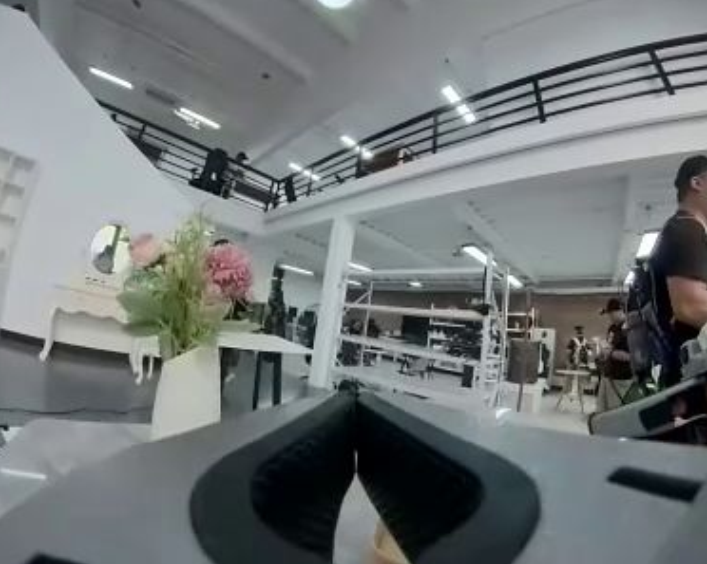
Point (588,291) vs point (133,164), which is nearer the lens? point (133,164)
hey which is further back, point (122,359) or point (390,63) point (390,63)
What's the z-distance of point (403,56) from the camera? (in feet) 13.2
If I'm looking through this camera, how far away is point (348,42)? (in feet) 14.5
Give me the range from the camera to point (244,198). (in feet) 18.2
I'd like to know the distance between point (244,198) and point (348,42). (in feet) 12.4
